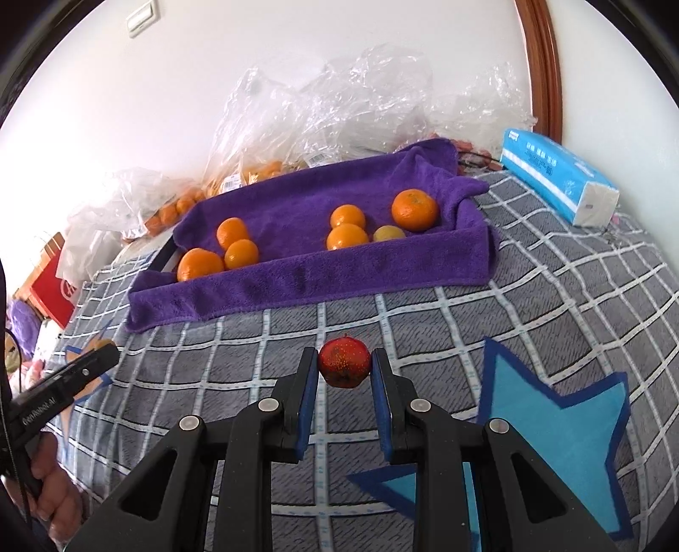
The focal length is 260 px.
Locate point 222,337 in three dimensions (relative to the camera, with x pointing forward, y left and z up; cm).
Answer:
(18.5, 9.5, -3.7)

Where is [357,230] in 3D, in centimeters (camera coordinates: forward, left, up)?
(19.8, -1.0, 4.5)

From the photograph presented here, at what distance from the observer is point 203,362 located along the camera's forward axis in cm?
17.0

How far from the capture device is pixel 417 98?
26.5 cm

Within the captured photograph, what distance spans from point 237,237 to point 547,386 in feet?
0.896

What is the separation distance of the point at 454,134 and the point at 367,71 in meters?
0.211

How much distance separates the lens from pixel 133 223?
363 mm

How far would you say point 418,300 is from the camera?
0.173 meters

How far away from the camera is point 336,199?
0.986 ft

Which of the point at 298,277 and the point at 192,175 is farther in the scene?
the point at 192,175

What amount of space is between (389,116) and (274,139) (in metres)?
0.198

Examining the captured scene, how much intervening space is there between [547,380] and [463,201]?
152 millimetres

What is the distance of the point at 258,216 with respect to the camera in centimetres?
32.0

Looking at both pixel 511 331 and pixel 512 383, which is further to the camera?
pixel 511 331

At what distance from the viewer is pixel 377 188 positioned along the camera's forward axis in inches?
12.07

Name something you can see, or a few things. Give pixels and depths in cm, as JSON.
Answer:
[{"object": "red fruit", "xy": [344, 367], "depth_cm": 10.6}]

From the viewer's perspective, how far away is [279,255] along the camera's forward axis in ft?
0.789

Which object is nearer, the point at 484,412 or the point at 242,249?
the point at 484,412
